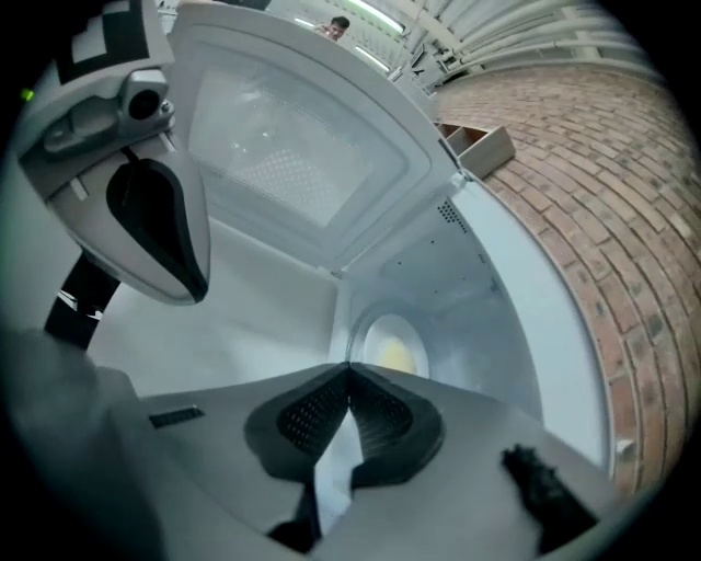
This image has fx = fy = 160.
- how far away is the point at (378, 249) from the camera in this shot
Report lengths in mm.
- 226 millimeters
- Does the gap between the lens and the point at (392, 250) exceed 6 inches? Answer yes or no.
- yes
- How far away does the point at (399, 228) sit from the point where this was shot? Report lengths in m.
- 0.197 meters
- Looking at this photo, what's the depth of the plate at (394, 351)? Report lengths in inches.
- 9.0 inches
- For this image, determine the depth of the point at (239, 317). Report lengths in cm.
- 17.9 centimeters
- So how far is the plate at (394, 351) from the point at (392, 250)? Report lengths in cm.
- 14.6 centimeters
